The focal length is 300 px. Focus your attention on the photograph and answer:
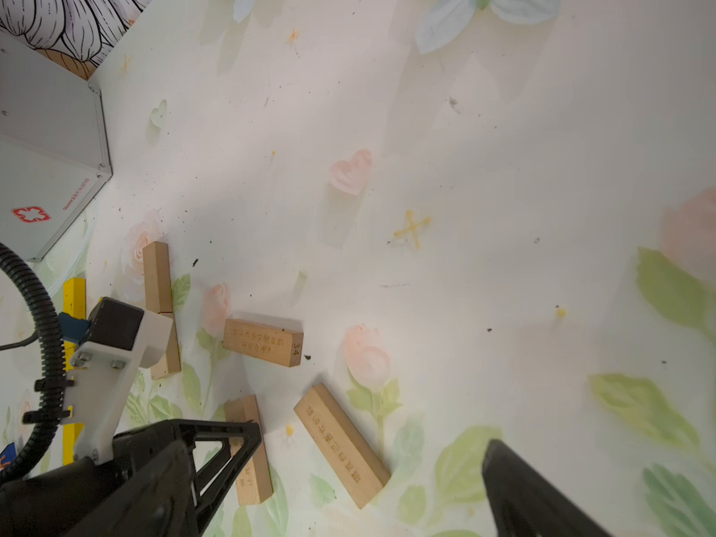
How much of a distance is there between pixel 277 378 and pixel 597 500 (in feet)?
0.686

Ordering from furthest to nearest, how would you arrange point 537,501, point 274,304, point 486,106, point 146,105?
point 146,105, point 274,304, point 486,106, point 537,501

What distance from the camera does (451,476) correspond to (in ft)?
0.605

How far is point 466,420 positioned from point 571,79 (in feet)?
0.644

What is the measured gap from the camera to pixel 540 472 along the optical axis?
16.8 cm

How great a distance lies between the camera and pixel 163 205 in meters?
0.341

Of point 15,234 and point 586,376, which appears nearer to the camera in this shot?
point 586,376

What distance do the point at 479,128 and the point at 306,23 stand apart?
193 millimetres

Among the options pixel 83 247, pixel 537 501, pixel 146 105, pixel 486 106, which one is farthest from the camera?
pixel 83 247

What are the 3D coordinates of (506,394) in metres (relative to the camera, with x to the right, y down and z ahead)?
(0.085, 0.068, 0.179)

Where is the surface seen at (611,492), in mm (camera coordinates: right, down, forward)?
(126, 104, 156)

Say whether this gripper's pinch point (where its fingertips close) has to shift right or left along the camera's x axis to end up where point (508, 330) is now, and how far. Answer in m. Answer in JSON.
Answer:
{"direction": "right", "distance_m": 0.094}

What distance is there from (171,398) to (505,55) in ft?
1.298

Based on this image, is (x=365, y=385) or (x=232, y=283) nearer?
(x=365, y=385)

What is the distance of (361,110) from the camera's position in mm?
244

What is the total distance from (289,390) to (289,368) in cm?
1.6

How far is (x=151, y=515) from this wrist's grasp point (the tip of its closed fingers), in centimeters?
5.1

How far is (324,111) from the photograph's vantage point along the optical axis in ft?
0.851

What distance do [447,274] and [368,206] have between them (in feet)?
0.246

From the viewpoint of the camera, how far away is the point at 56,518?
128 mm

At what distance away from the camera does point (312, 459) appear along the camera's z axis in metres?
0.223

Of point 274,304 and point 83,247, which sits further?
point 83,247

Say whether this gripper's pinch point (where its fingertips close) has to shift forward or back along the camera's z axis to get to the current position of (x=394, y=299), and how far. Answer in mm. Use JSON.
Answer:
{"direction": "forward", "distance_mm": 120}

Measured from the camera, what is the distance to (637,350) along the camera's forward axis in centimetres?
16.0

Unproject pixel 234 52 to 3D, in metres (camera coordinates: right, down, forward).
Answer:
(-0.133, -0.214, 0.319)

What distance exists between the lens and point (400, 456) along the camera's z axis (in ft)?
0.649

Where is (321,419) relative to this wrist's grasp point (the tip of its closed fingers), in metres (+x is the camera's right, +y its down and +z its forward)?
(-0.019, 0.045, 0.115)
